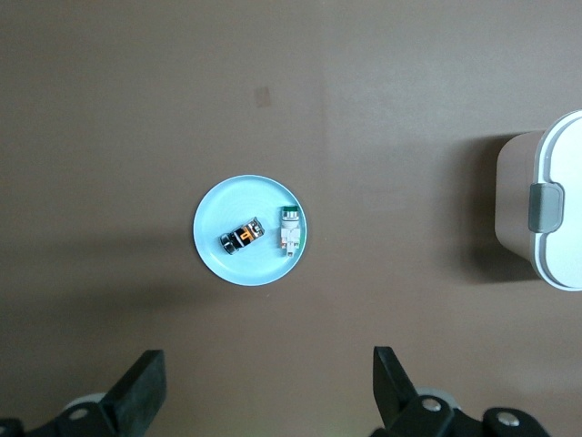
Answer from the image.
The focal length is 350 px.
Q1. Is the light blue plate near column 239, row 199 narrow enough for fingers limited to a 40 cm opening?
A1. yes

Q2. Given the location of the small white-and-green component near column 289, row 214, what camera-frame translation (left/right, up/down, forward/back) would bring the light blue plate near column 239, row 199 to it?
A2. right: 8.2 cm, down: 2.4 cm, back: 1.6 cm

